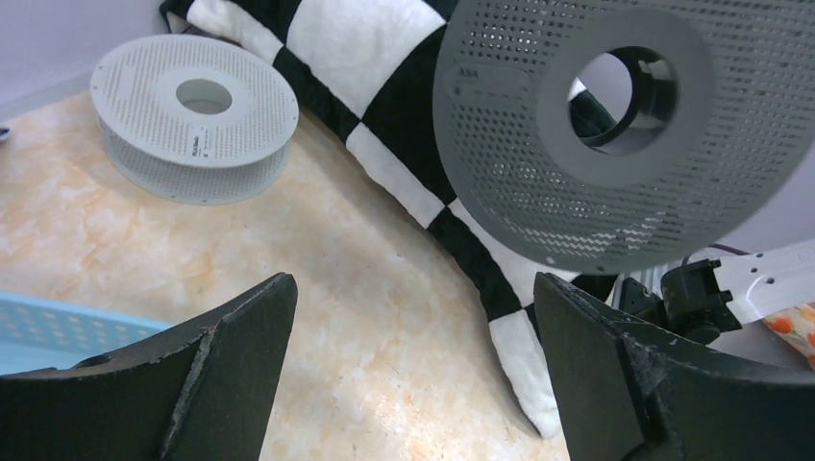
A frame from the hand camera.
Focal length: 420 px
the grey spool near x=609, y=204 lateral side vs the fingertips ... Right
fingers to the grey spool near x=609, y=204 forward along the gripper's axis ... 0.076m
fingertips nearer the blue basket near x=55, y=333 or the white spool near x=196, y=105 ... The blue basket
